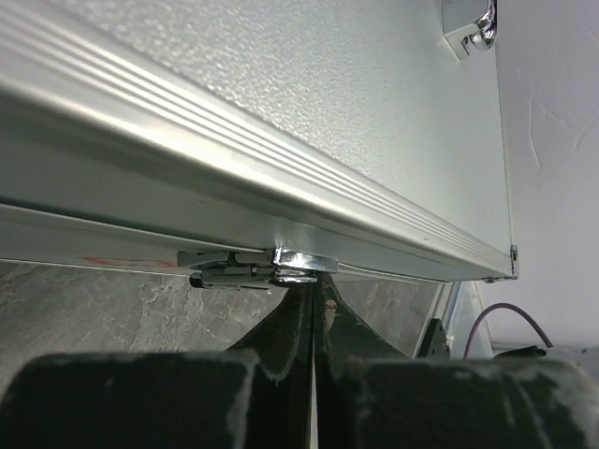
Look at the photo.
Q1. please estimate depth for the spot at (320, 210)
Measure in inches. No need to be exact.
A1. 3

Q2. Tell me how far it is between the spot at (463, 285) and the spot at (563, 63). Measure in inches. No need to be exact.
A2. 14

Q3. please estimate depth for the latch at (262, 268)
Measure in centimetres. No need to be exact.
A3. 11

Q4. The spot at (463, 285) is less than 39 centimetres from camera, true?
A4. No

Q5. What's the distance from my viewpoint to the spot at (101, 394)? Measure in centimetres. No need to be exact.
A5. 3

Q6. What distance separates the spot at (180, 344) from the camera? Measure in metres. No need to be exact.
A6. 0.22

